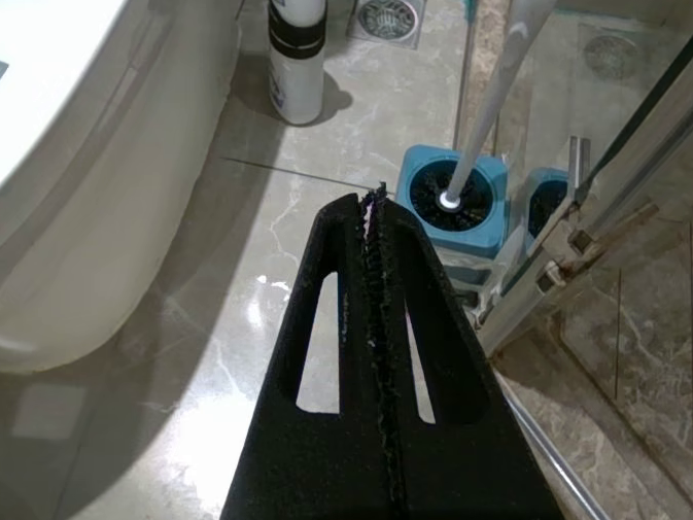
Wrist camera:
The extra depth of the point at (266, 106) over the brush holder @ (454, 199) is 22 centimeters.
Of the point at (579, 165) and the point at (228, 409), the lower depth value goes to the point at (579, 165).
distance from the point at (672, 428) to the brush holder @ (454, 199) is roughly 31 centimeters
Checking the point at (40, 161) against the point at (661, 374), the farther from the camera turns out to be the point at (661, 374).
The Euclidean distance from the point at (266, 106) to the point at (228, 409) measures 36 centimeters.
